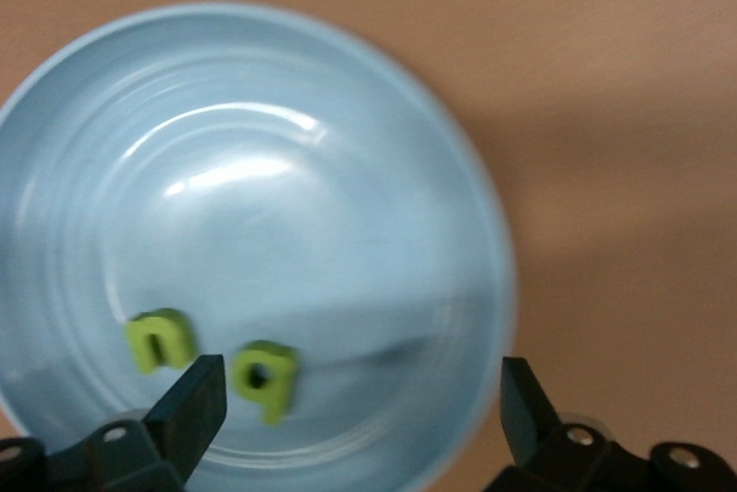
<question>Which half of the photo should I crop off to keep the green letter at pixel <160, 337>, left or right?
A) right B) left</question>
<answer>A) right</answer>
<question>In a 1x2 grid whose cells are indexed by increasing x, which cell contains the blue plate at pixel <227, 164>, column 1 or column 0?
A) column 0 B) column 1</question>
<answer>A) column 0</answer>
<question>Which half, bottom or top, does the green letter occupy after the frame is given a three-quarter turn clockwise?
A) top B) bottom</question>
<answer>B) bottom</answer>
